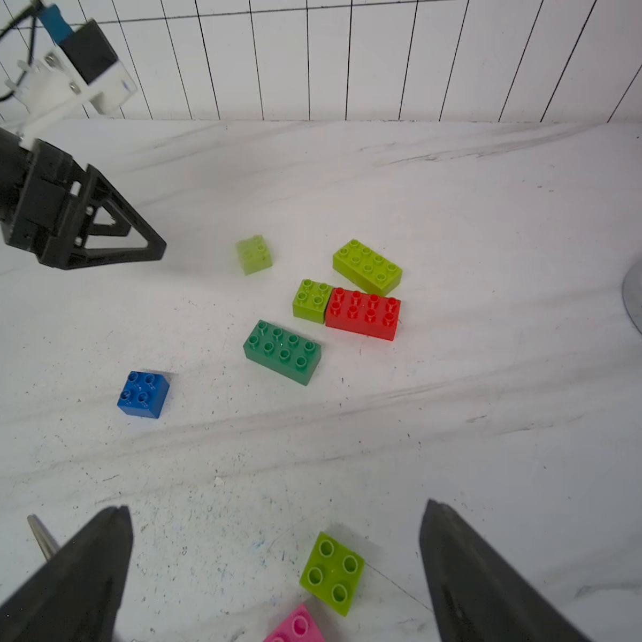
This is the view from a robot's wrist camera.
Seen from the camera, in which direction would pushing the blue brick near column 145, row 389 sideways never bring it nearer to the dark green two-by-four brick near column 277, row 349: left or right?
Left.

A sideways reach starts at the lime brick near column 359, row 264 and ends at the blue brick near column 145, row 389. Which image direction is that, right or left?
Left.

